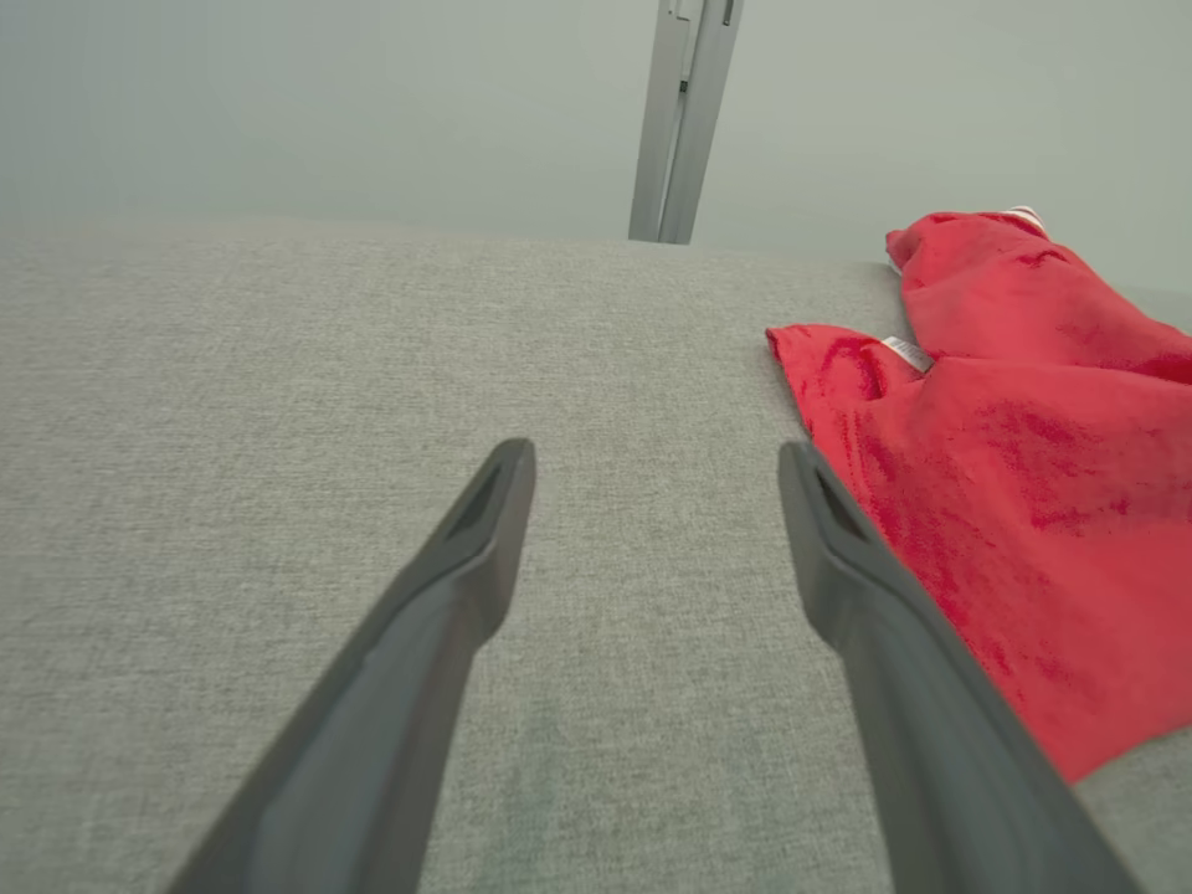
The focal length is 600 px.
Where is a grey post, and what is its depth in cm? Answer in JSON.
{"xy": [683, 111], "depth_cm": 62.7}
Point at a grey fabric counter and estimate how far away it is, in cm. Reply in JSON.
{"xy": [154, 497], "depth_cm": 17.5}
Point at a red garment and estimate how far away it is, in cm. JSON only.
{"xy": [1036, 497], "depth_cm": 18.1}
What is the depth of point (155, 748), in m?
0.129
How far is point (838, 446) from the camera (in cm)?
22.4
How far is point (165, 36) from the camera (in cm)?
51.5
